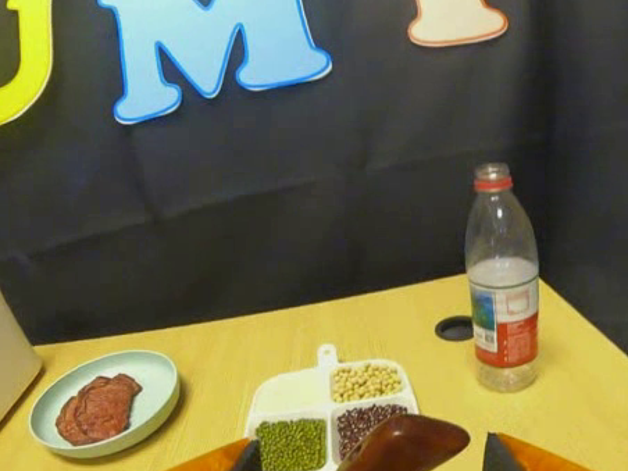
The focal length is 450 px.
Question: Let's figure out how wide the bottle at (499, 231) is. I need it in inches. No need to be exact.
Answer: 2 in

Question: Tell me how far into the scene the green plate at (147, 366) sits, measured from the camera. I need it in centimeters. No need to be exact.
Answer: 47 cm

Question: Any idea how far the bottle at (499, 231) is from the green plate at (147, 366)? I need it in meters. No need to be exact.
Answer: 0.43 m

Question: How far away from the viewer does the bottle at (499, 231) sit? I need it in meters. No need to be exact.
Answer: 0.32 m

